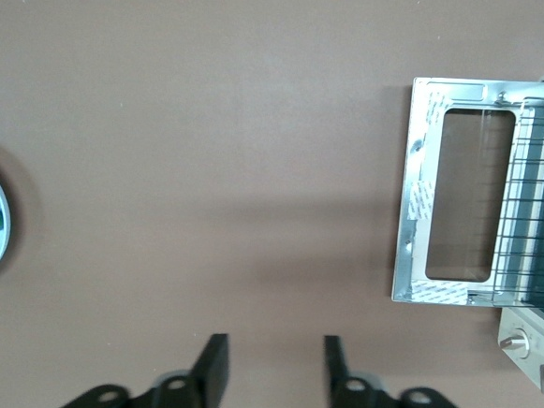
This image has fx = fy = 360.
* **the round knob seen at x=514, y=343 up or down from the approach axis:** down
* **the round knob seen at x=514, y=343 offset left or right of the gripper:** right 274 mm
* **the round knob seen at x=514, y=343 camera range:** 452 mm
